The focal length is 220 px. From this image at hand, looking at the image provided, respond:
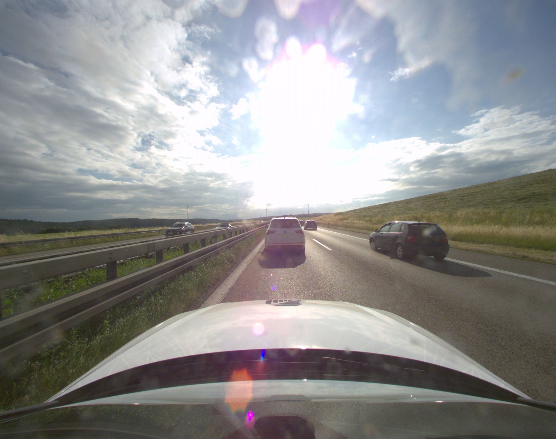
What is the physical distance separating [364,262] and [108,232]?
2548cm

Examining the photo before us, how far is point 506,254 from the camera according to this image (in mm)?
8944

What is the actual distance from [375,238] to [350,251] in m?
1.52

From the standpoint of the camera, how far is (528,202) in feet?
103

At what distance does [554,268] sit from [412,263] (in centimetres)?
404

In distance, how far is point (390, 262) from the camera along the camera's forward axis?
290 inches

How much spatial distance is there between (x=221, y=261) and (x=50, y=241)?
1634cm

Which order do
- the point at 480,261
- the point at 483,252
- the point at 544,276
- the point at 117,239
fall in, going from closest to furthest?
1. the point at 544,276
2. the point at 480,261
3. the point at 483,252
4. the point at 117,239

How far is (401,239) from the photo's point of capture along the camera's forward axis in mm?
8003

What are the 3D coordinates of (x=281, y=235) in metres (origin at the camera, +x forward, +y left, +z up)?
(9.04, -0.13, -0.66)

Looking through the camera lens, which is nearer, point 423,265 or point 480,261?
point 423,265

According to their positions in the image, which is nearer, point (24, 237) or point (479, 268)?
point (479, 268)

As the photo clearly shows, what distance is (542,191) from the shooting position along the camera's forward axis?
36.2 metres

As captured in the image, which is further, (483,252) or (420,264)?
(483,252)

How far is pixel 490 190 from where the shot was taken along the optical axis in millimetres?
57890

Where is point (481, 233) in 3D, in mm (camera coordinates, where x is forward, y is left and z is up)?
(14207, -13521, -916)

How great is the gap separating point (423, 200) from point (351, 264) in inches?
3451

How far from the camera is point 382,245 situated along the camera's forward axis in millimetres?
9505

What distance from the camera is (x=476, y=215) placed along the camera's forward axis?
2839 cm

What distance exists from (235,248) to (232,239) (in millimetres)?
696

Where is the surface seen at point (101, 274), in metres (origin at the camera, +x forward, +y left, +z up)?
(4.35, 3.51, -1.07)

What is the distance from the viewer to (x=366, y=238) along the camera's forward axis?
17.1 meters

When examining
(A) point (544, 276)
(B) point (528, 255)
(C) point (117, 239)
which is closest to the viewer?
(A) point (544, 276)
